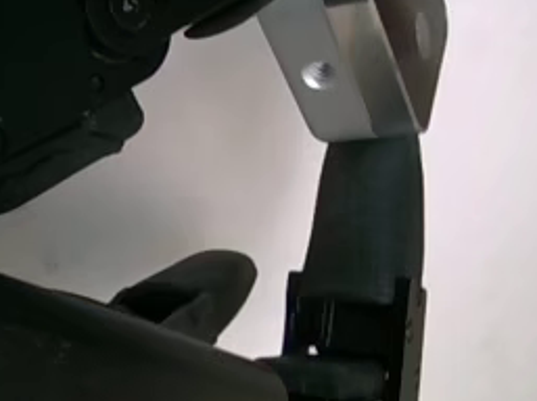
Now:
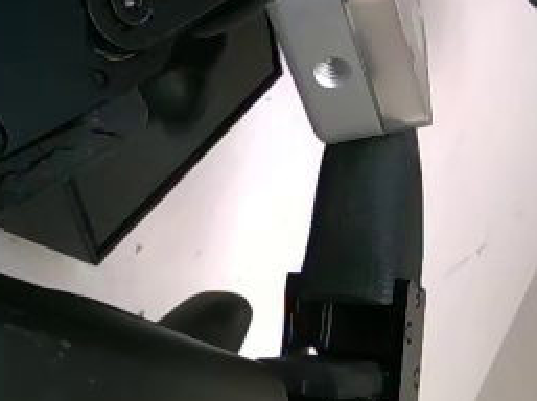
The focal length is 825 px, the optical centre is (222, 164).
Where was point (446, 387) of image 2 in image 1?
out of view
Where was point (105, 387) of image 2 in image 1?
on the gripper
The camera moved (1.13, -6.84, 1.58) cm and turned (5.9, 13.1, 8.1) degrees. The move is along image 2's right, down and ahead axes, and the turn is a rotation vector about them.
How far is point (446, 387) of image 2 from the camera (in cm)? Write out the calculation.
Match in image 1: out of view, so can't triangulate
Depth ≈ 62.3 cm
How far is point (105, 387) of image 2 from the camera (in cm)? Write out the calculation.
Match in image 1: it moves with the camera, so can't triangulate
Depth ≈ 7.2 cm
